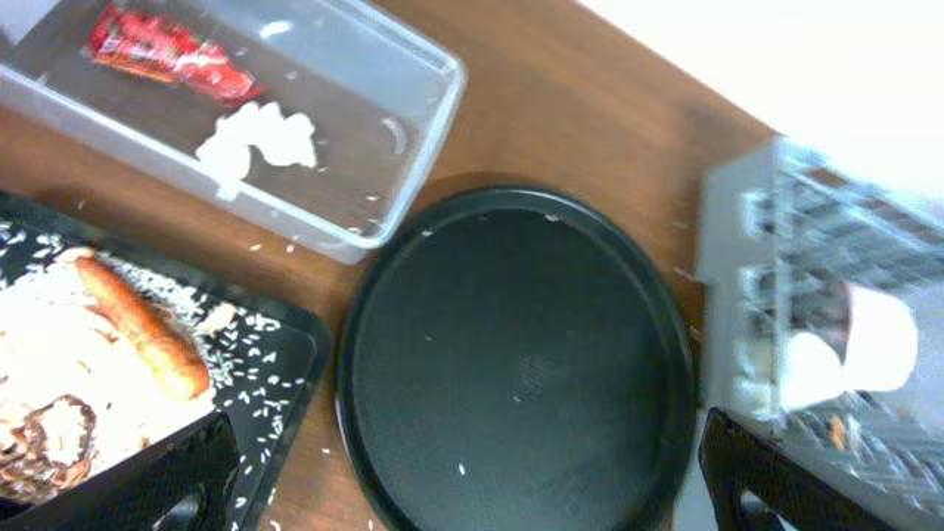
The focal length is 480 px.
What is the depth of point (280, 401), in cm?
36.9
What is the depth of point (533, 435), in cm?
43.4
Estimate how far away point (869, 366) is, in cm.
48.0
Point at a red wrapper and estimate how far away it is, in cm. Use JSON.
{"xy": [139, 43], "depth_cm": 39.1}
